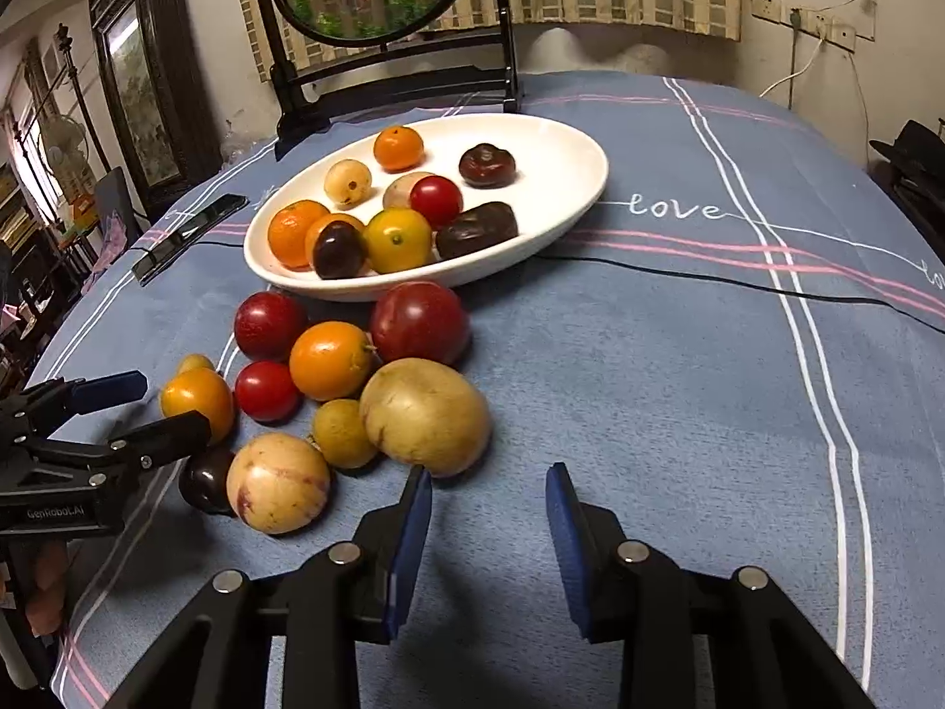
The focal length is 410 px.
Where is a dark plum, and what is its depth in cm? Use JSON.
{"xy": [337, 249], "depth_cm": 17.3}
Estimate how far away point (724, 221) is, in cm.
21.5
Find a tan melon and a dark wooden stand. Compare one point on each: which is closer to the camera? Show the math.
Tan melon: at (424, 414), depth ≈ 12.3 cm
Dark wooden stand: at (389, 84), depth ≈ 45.2 cm
Compare the depths: 12.3 < 45.2
Closer to the camera: tan melon
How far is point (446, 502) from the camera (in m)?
0.136
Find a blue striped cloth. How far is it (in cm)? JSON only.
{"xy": [660, 366], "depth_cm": 16.0}
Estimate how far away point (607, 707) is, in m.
0.085
